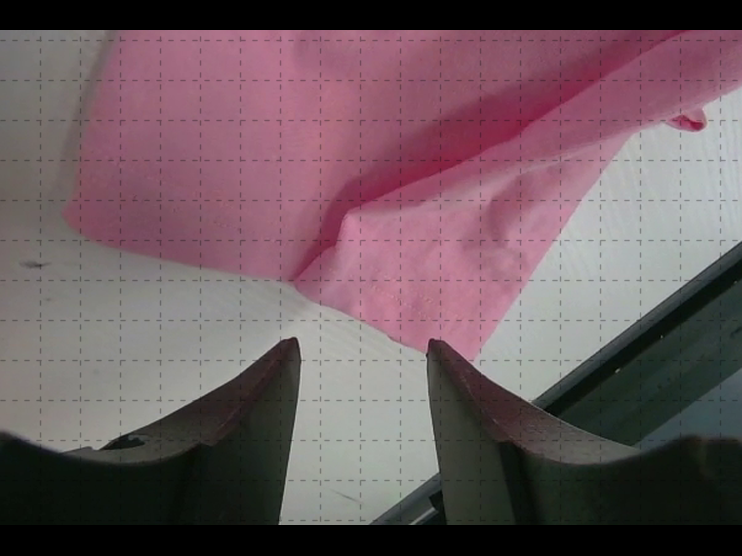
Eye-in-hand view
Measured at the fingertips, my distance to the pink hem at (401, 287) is 6.2 cm.
